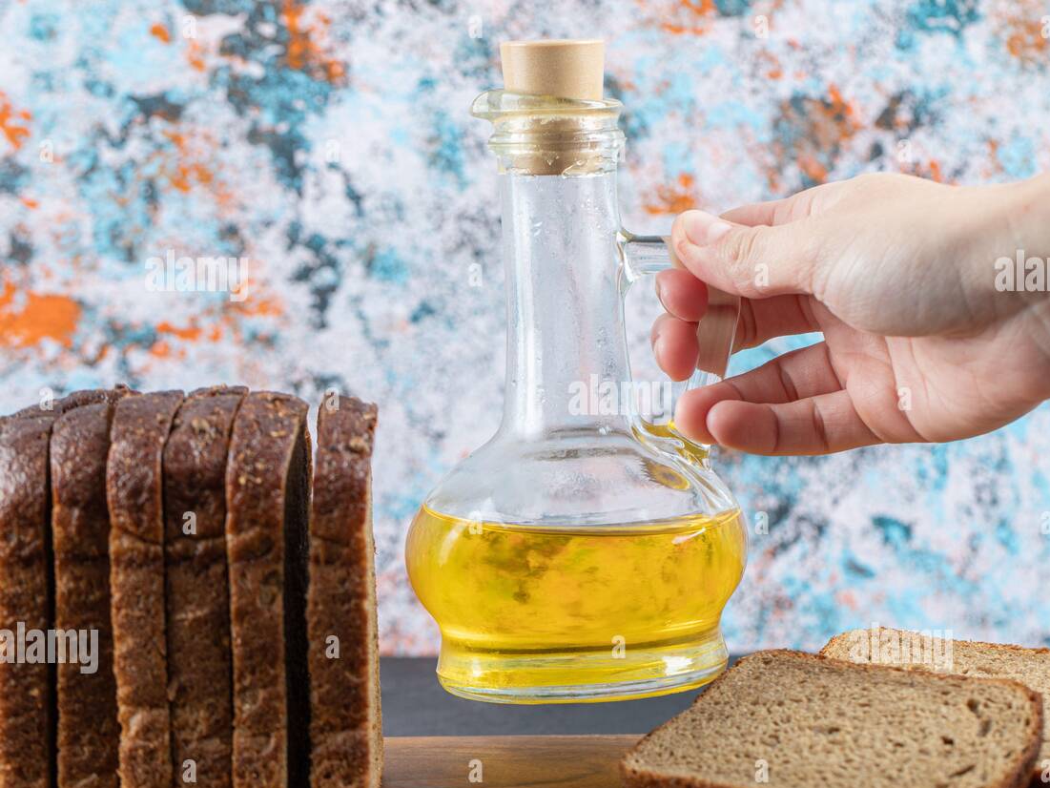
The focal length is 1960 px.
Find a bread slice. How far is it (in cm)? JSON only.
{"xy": [839, 737], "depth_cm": 49.2}
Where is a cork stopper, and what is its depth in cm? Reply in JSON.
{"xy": [553, 67], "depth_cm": 48.4}
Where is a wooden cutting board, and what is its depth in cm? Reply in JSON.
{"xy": [571, 772], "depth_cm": 51.9}
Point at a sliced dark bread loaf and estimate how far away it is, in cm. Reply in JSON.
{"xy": [197, 594], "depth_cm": 45.4}
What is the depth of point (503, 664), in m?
0.493
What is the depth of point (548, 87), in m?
0.485
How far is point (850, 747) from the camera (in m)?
0.488
